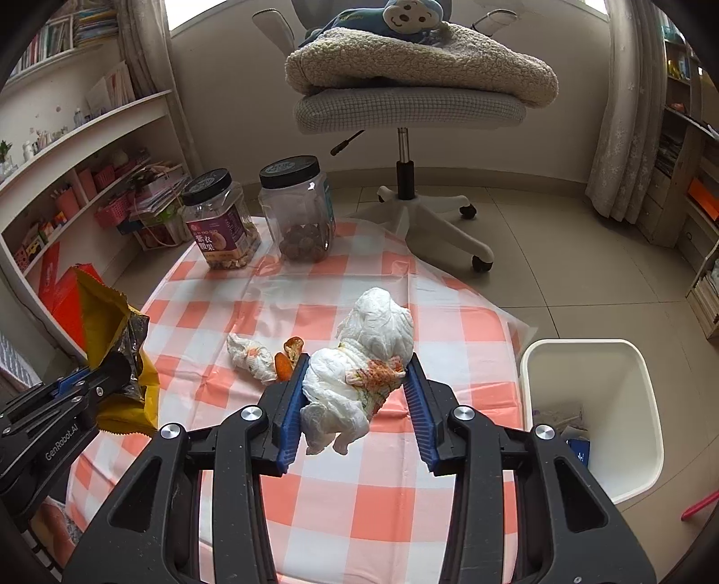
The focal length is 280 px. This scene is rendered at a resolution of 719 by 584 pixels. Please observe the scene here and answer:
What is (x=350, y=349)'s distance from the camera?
0.351 ft

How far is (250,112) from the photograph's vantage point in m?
1.011

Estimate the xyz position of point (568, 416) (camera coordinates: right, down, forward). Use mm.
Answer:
(363, 213, 345)

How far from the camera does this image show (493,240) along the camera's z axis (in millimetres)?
874

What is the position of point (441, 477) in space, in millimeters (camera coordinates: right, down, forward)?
(77, 173, 211)

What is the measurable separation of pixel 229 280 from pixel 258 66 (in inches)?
42.18

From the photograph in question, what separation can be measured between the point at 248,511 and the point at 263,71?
54.03 inches

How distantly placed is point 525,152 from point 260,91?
4.120 ft

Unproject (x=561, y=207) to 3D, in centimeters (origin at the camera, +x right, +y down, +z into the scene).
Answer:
(96.2, -41.1, 101.5)

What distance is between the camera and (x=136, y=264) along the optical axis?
1117 mm

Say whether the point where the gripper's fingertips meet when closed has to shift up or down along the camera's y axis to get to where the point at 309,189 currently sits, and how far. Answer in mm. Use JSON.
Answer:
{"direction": "up", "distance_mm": 187}

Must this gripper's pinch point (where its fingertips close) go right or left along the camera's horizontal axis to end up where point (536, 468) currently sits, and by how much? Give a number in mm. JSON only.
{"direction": "right", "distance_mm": 47}

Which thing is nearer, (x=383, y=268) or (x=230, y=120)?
(x=383, y=268)

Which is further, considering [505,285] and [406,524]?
[505,285]

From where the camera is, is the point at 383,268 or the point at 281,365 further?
the point at 383,268

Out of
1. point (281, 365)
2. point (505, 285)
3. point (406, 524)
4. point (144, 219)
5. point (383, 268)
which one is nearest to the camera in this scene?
point (406, 524)

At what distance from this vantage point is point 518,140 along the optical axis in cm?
98.8

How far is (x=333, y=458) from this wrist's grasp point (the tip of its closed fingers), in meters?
0.170

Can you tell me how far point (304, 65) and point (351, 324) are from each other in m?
0.486

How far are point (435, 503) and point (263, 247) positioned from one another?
49.3cm

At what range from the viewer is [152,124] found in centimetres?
90.6

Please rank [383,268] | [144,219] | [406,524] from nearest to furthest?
[406,524] → [383,268] → [144,219]

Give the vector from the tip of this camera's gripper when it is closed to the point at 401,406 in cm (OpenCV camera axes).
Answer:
(4.2, 8.0, 14.0)

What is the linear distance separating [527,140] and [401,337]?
4.483 ft

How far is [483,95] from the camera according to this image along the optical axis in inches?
14.61

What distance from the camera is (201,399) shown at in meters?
0.295

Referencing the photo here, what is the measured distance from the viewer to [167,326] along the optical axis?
393mm
